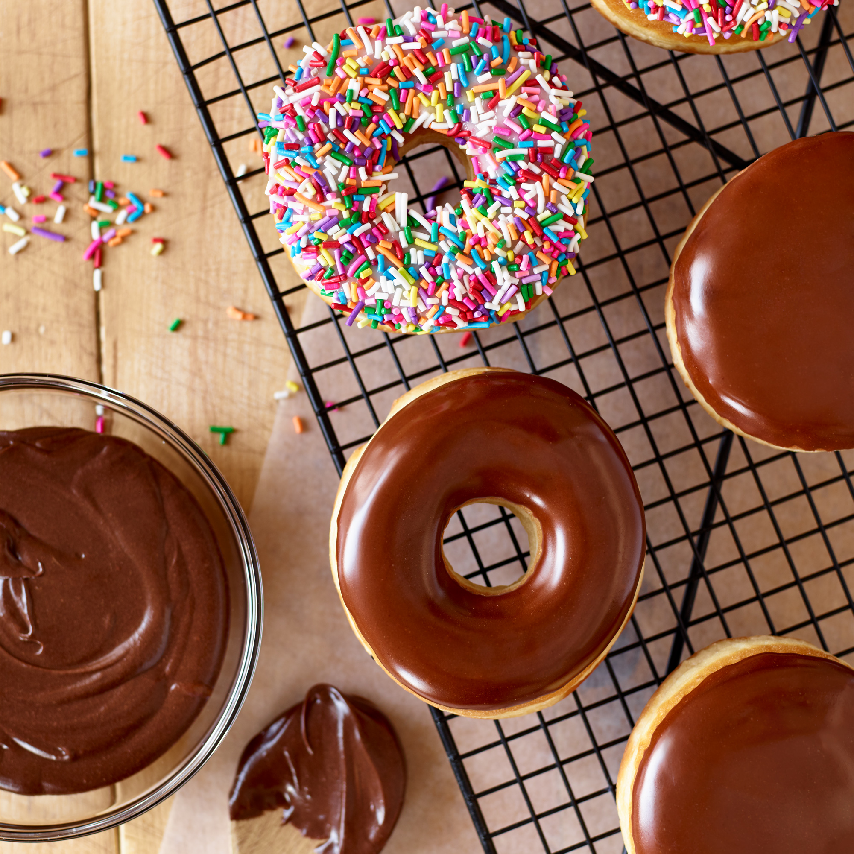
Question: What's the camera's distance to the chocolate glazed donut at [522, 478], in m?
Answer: It's roughly 0.308 meters from the lens.

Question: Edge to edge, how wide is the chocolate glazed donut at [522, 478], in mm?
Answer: Probably around 81 millimeters.

